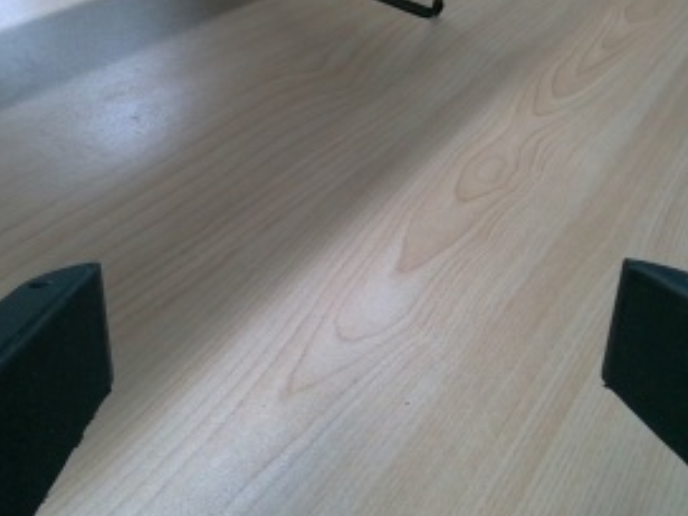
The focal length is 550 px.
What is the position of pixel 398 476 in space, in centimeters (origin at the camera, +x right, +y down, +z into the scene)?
(1.6, 6.7, 17.1)

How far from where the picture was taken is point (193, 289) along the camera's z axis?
20.6 cm

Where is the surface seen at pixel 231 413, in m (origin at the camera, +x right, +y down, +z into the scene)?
(-0.037, 0.050, 0.175)

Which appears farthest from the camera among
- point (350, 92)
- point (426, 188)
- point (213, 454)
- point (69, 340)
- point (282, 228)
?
point (350, 92)

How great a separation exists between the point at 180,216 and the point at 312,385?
0.10 metres

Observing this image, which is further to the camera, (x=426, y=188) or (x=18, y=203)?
(x=426, y=188)

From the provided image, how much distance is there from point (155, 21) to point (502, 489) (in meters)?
0.33

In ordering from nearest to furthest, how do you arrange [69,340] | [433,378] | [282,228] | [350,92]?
1. [69,340]
2. [433,378]
3. [282,228]
4. [350,92]

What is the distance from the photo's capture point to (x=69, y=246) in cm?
21.0

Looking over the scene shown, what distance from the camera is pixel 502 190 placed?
27.6 centimetres

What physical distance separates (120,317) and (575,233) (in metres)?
0.20

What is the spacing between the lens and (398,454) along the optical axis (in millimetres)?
176

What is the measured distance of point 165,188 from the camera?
241mm

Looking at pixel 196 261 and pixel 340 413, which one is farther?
pixel 196 261

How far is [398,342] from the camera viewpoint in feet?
0.67

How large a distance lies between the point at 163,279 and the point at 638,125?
290 mm

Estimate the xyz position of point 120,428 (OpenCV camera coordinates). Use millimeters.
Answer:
(-70, 53, 165)

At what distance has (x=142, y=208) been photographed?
0.758ft

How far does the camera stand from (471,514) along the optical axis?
167 millimetres

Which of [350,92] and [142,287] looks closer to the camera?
[142,287]

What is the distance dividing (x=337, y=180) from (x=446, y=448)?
0.437ft

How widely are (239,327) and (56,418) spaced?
0.12 metres

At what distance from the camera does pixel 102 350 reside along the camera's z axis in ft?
0.29
